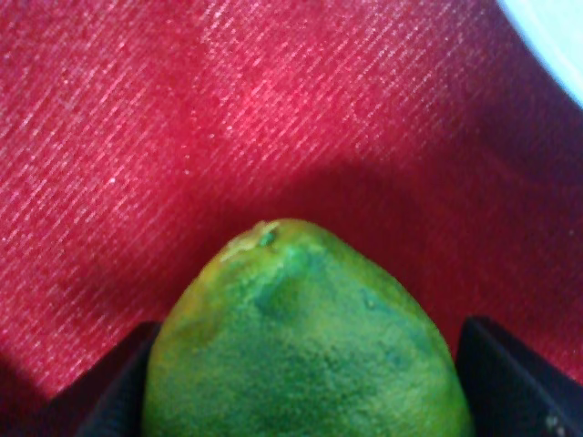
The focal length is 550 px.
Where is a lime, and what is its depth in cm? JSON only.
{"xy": [305, 337], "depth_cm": 8.2}
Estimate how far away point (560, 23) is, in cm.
9.4
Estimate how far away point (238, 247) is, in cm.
9.6
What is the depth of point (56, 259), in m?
0.125
